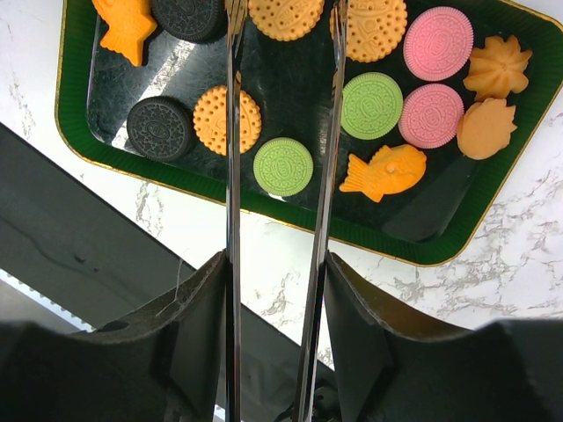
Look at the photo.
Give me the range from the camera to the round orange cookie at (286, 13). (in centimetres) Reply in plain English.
The camera is 21.5 centimetres from the round orange cookie at (286, 13).
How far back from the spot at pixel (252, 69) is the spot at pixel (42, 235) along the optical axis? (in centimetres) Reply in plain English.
By about 5.2 centimetres.
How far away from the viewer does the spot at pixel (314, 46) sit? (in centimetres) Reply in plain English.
It's roughly 23.2 centimetres from the lens.
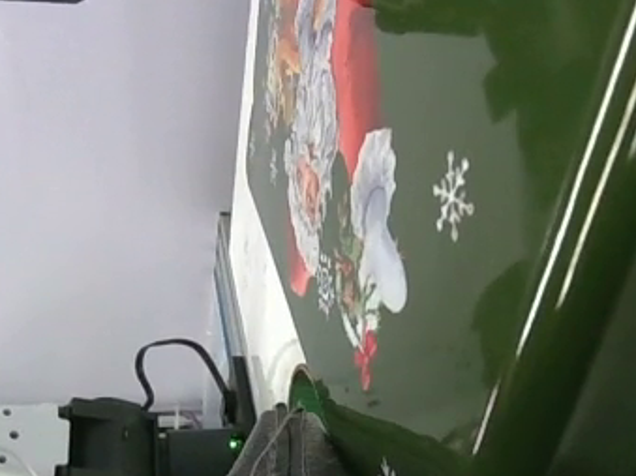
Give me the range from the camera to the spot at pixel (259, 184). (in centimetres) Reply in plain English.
The camera is 18.8 centimetres from the spot at pixel (259, 184).
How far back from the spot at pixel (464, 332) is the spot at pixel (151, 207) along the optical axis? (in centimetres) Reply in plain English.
By about 70.3 centimetres.
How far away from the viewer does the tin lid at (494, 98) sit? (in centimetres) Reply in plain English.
It's roughly 7.1 centimetres from the lens.
